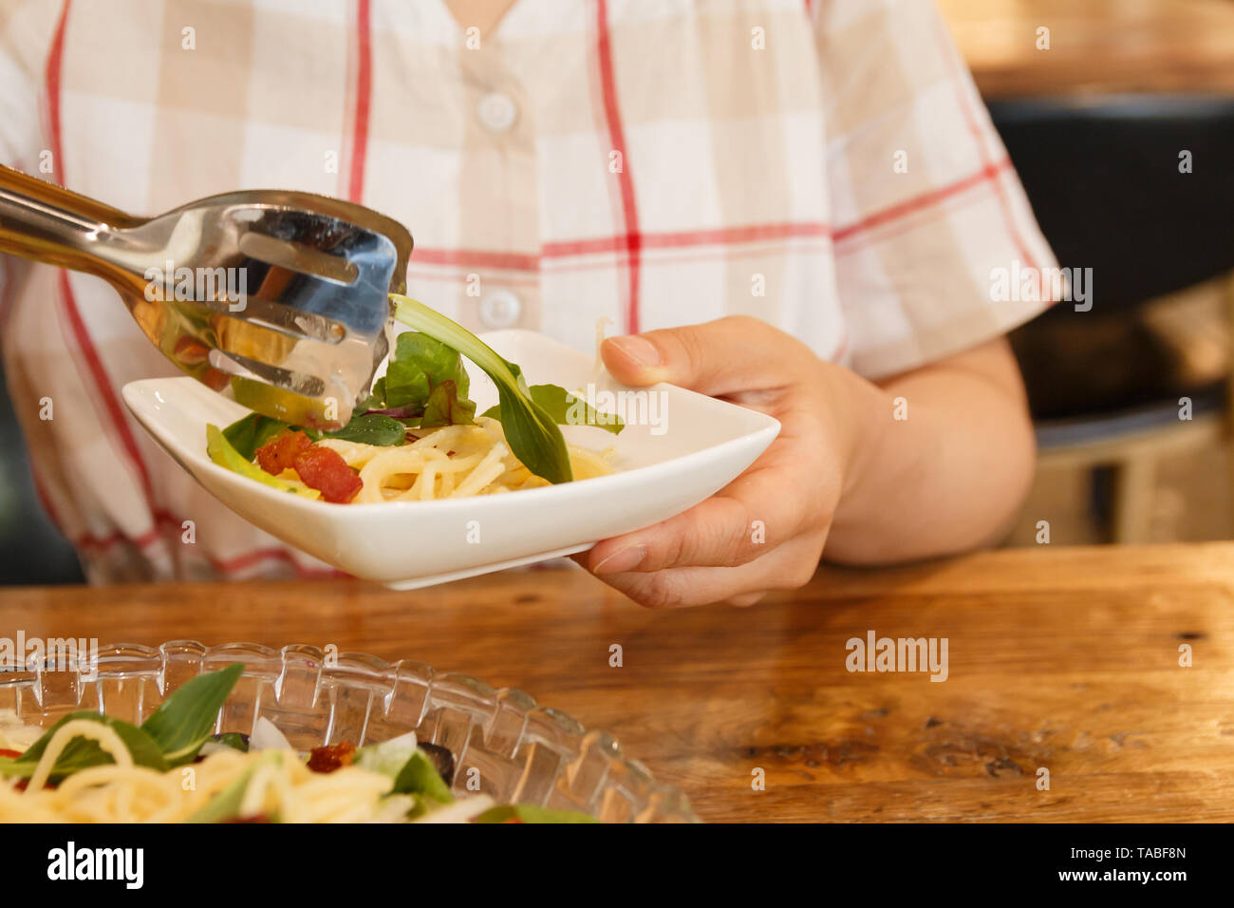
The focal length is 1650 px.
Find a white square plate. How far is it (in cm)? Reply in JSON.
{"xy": [504, 524], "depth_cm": 40.4}
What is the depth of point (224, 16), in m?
0.603
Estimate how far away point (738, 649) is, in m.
0.539
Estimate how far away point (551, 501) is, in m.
0.406
